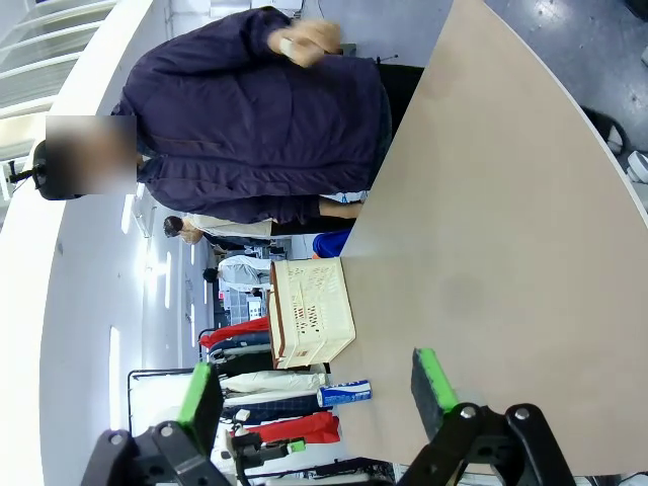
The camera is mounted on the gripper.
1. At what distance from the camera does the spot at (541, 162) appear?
32.5 centimeters
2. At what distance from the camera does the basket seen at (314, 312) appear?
98.8 centimeters
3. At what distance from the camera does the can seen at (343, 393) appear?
88.1 centimeters
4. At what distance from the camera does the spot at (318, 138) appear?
76.3 centimeters
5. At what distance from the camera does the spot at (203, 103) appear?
69.3 centimeters
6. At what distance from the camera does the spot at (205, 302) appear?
641.9 centimeters
